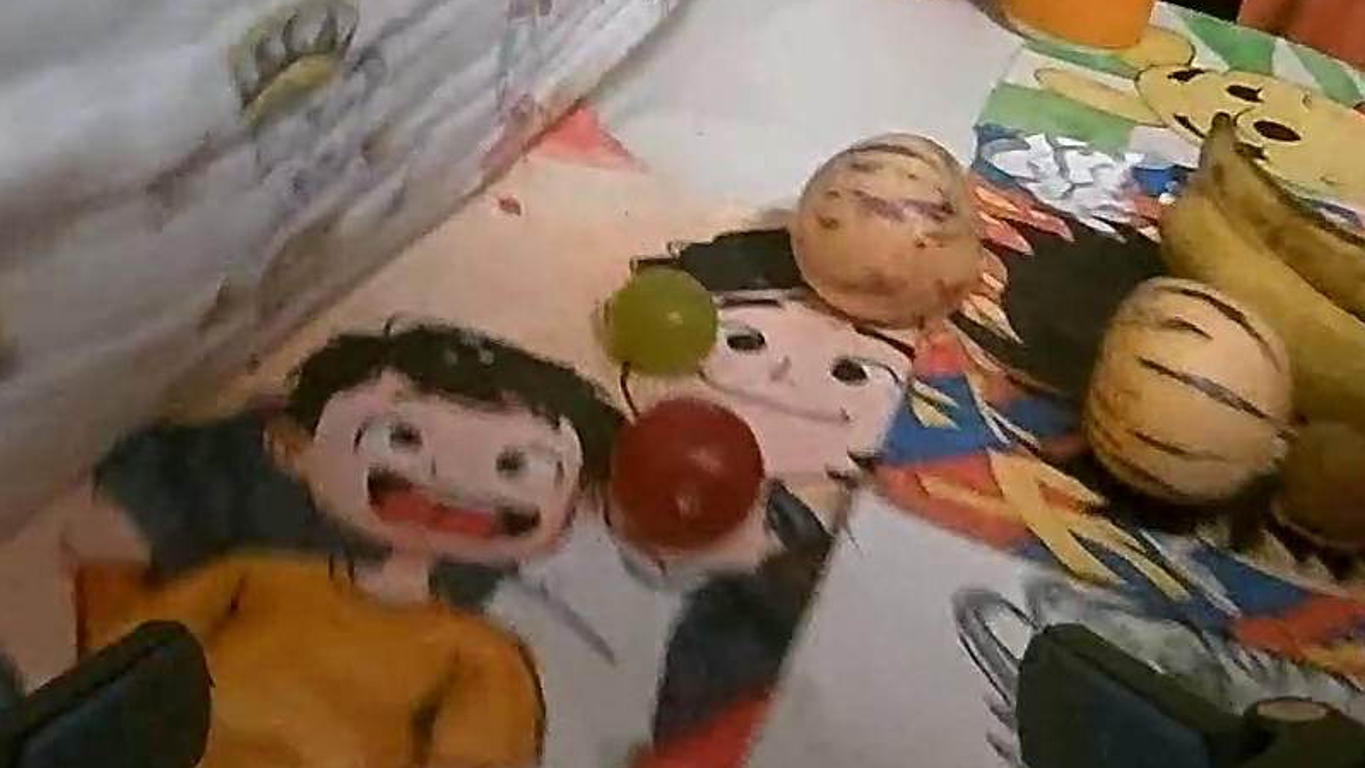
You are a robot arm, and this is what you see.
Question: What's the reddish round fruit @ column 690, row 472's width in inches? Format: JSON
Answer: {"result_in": 1.2}

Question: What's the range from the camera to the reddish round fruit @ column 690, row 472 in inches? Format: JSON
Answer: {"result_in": 9.5}

